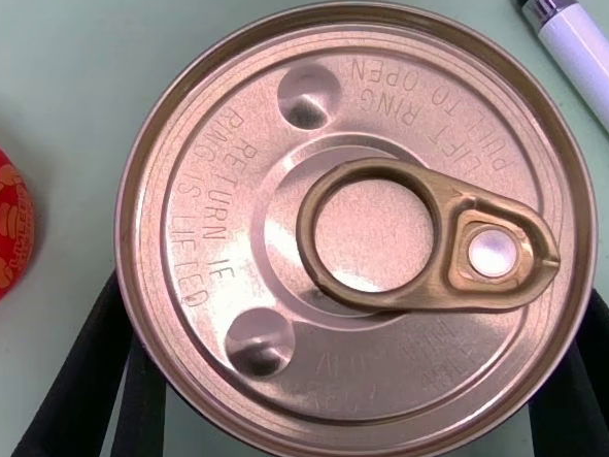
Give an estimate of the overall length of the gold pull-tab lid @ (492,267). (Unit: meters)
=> 0.035
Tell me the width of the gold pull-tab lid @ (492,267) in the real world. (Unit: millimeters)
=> 20
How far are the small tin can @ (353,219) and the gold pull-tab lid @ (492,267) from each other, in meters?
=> 0.020
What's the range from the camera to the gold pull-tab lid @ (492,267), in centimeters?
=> 9.2
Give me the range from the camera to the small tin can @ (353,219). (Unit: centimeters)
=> 9.4
